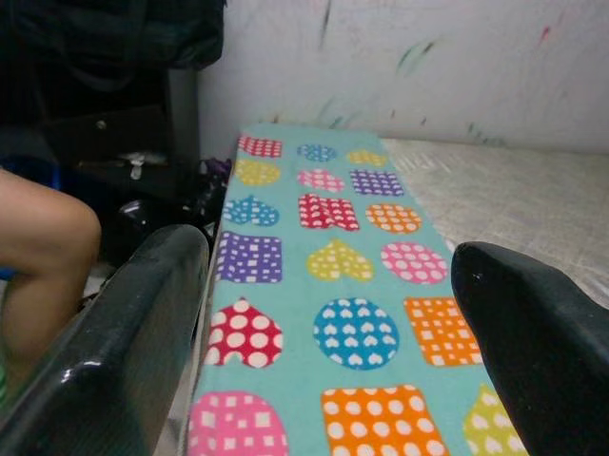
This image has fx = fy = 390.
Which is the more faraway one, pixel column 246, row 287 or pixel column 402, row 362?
Pixel column 246, row 287
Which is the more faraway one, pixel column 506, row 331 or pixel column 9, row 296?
Pixel column 9, row 296
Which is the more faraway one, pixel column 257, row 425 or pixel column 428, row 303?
Pixel column 428, row 303
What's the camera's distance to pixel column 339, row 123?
About 1414 millimetres
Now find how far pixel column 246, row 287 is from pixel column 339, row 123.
About 916 millimetres
